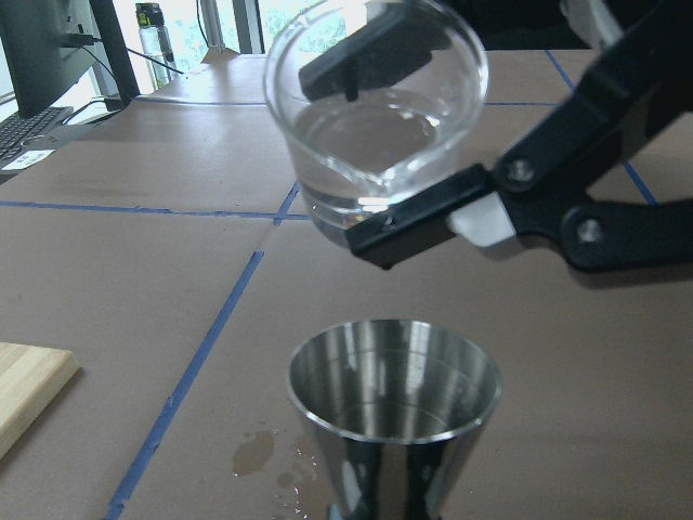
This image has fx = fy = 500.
Question: Checking: how far is the spot at (446, 215) from the jigger seen at (395, 400)? Answer in millimeters.
Answer: 95 millimeters

Question: Which is further off, the spot at (46, 457) or the jigger seen at (395, 400)?
Answer: The spot at (46, 457)

Question: Straight-line distance, the spot at (357, 62) to the spot at (279, 83)? Answer in millimeters.
Answer: 21 millimeters

Question: Depth estimate for the spot at (79, 427), please. Answer in millimeters.
Answer: 333 millimeters

Question: Would the spot at (94, 173) be farther from the viewpoint than the spot at (357, 62)?
Answer: Yep

Question: What's the depth to the spot at (446, 215)? Answer in millimeters.
Answer: 122 millimeters

